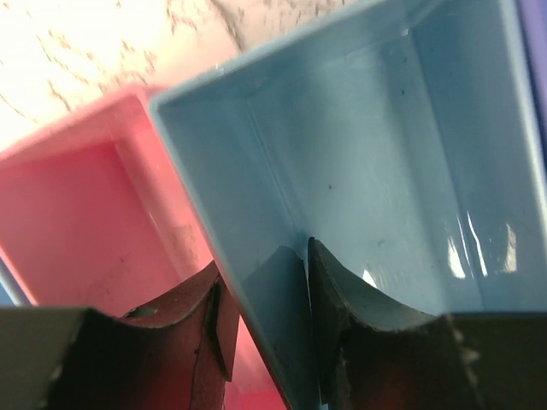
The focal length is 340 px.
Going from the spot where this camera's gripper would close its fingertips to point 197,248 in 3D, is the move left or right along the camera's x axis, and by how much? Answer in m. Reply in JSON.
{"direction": "left", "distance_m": 0.040}

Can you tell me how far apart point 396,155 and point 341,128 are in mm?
26

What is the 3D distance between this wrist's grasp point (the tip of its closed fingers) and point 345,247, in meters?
0.04

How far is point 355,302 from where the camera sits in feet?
0.27

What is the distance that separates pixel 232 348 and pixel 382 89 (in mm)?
114

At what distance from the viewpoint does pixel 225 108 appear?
0.410 ft

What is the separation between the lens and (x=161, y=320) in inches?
2.61

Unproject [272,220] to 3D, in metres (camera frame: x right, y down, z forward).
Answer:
(-0.003, 0.006, 0.137)

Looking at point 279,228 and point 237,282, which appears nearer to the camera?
point 237,282

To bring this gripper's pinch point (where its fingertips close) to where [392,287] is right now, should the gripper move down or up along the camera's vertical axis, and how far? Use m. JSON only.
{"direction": "down", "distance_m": 0.021}

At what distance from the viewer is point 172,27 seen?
142mm

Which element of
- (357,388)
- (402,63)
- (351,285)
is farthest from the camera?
(402,63)

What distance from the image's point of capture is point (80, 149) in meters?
0.15

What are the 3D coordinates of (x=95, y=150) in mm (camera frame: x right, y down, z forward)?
(-85, -26, 154)

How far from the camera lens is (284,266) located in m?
0.13

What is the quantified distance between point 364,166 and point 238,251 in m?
0.07

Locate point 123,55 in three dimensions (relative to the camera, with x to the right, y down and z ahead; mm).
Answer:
(-70, -68, 150)

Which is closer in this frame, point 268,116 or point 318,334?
point 318,334

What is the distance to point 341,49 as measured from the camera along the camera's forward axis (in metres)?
0.13

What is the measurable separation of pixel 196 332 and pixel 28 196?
0.11 metres

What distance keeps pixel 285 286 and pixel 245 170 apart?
4.7 centimetres

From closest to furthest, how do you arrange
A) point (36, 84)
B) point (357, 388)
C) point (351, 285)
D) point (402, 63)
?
point (357, 388) → point (351, 285) → point (402, 63) → point (36, 84)

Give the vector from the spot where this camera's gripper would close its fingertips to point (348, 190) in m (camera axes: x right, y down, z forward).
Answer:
(0.033, -0.026, 0.003)

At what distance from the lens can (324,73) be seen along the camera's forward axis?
140 millimetres

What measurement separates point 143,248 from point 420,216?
0.438ft

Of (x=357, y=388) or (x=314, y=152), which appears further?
(x=314, y=152)

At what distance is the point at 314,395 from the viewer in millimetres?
117
